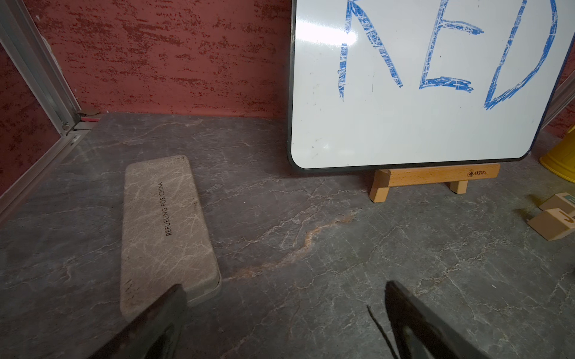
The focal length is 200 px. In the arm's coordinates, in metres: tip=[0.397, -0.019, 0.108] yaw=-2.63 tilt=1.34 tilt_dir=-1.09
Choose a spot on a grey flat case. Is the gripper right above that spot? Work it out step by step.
Grey flat case: pixel (164, 230)
Where the gripper would land: (269, 348)
Offset right in the picture ≈ -0.099 m
Offset up in the picture ≈ 0.068 m
Picture right, in the arm's axes = (cos(yaw), sin(yaw)) = (cos(-2.63), sin(-2.63)) = (-0.872, -0.490)
Picture up, in the arm's axes = (-sin(yaw), cos(yaw)) = (0.490, -0.872)
Move = offset right · picture right + offset up · picture up = -0.099 · (-0.872, -0.490) + 0.068 · (0.490, -0.872) = (0.120, -0.011) m
New position = tip + move = (0.397, -0.019) + (0.120, -0.011) = (0.517, -0.030) m
Length of the move = √(0.120² + (-0.011)²) = 0.121 m
Lined up (within 0.02 m)? 0.121 ≥ 0.02, so no
